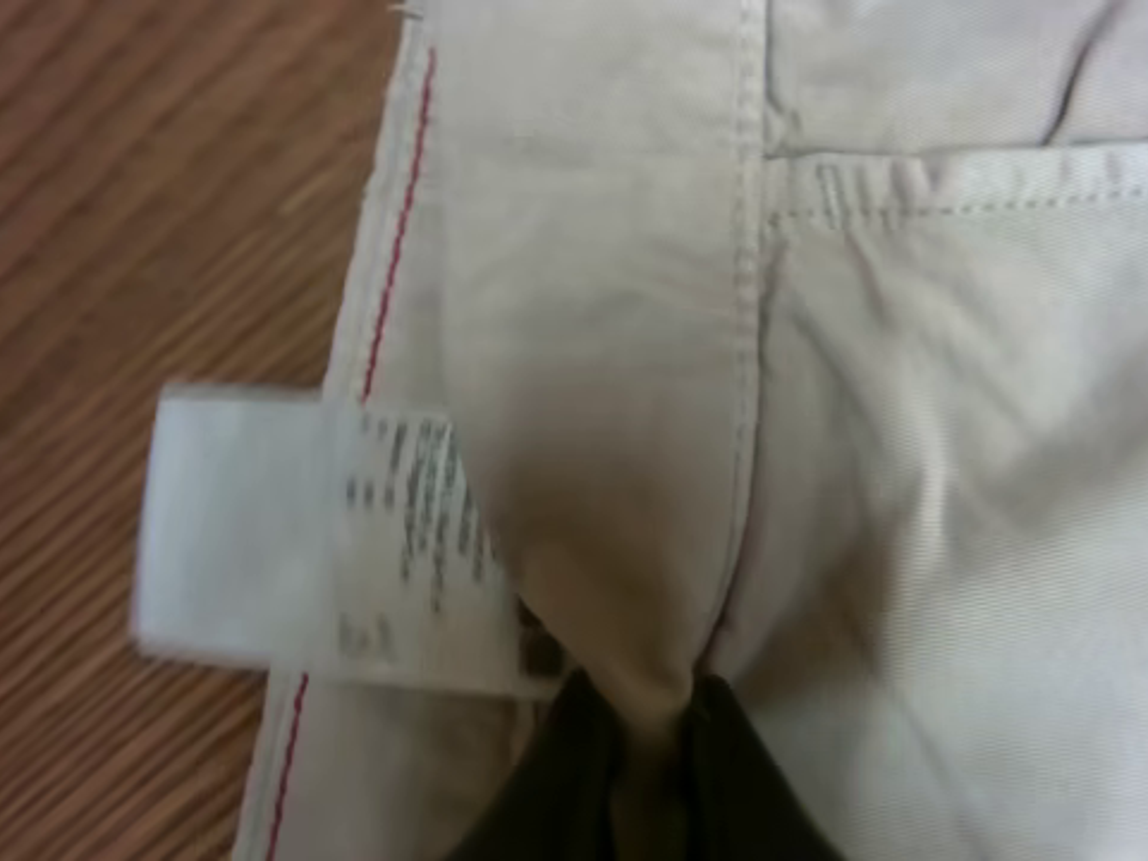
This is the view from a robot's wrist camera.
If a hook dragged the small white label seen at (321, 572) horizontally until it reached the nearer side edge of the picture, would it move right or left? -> Left
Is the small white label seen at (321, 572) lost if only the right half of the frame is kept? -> Yes
